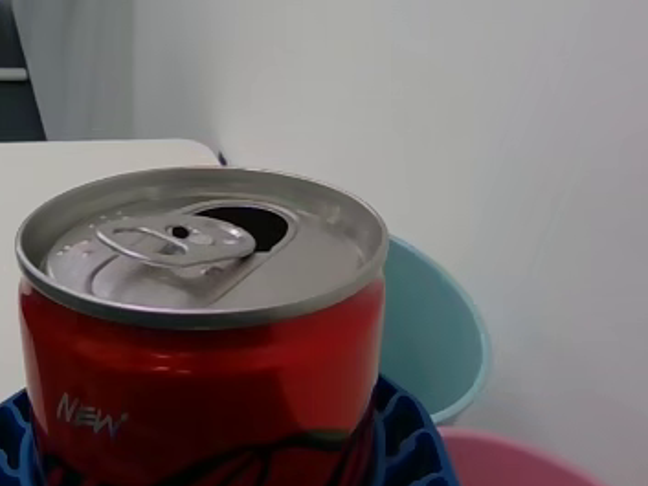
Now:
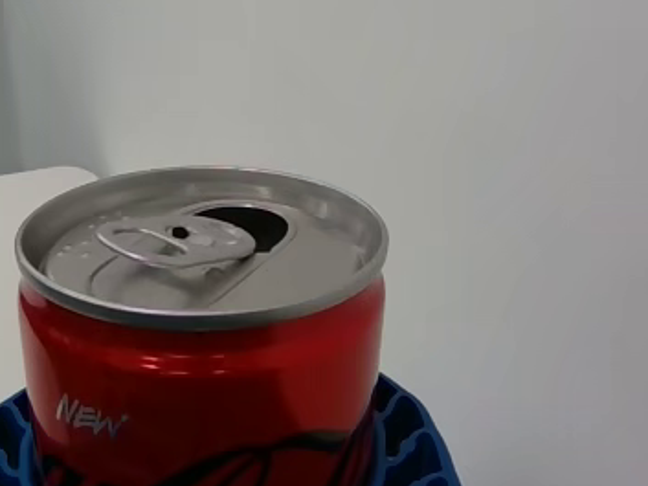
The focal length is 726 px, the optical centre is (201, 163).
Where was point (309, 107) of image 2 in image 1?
[391, 72]
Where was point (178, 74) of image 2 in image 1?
[290, 59]
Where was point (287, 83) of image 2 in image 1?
[376, 56]
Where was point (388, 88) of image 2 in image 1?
[449, 52]
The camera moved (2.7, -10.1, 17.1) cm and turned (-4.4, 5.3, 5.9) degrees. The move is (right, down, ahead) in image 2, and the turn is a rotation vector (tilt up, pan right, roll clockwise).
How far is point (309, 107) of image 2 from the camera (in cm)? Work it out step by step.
In image 1: (391, 72)
Lens distortion: small
Corrected for the turn = (391, 72) rotated by (4.4, -5.3, -5.9) degrees = (310, 1)
Parallax in y = 1 - 107 = -106 px
Pixels from centre = 1 - 163 = -162 px
Depth = (focal length × move down - pixels from centre × move ahead) / parallax = (726 × (-10.1) - (-162) × 17.1) / (-106) = (-7332.6 - (-2770.2)) / (-106) = -4562.4 / (-106) = 43.0 cm
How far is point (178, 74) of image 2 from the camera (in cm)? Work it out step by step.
In image 1: (290, 59)
Lens distortion: small
Corrected for the turn = (290, 59) rotated by (4.4, -5.3, -5.9) degrees = (209, -3)
Parallax in y = -3 - 74 = -77 px
Pixels from centre = -3 - 163 = -166 px
Depth = (focal length × move down - pixels from centre × move ahead) / parallax = (726 × (-10.1) - (-166) × 17.1) / (-77) = (-7332.6 - (-2838.6)) / (-77) = -4494 / (-77) = 58.4 cm
